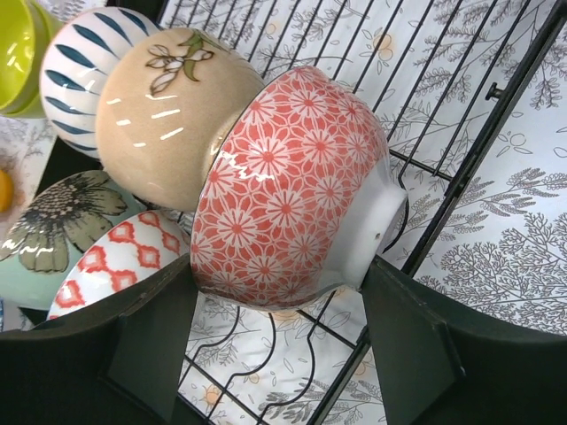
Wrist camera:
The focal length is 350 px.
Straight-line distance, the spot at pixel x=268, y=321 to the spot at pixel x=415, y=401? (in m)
0.20
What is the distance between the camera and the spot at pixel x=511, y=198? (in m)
0.22
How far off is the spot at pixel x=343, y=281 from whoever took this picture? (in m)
0.14
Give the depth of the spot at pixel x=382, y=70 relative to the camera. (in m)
0.25
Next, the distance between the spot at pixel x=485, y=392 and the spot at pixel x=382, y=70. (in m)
0.23
